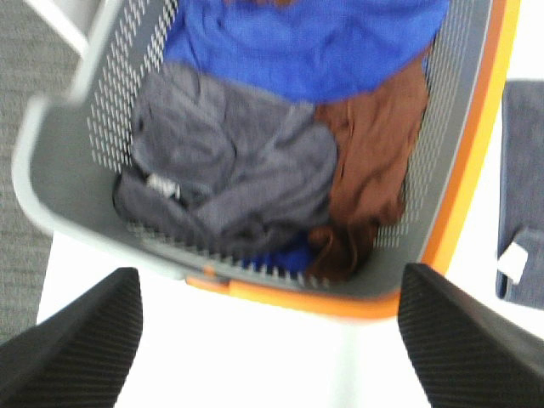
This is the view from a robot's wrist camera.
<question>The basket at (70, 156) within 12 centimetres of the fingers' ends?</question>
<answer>no</answer>
